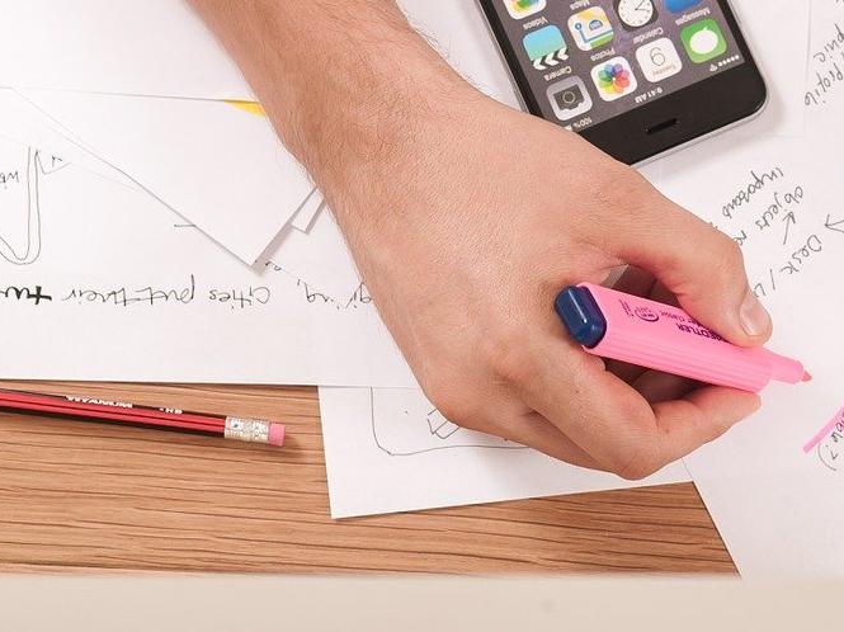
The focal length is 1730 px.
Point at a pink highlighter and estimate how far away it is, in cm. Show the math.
Pixel: (666, 340)
Edges: (556, 305), (809, 378)
Size in pixels = √((809 - 556)² + (378 - 305)²) = 263 px
True size ≈ 8.1 cm
Depth = focal length × true size / size in pixels = 1730 × 8.1 / 263 = 53.3 cm
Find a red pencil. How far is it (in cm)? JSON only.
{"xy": [6, 399], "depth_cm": 58.8}
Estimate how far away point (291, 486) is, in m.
0.596
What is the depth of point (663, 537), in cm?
59.9
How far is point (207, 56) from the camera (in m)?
0.621
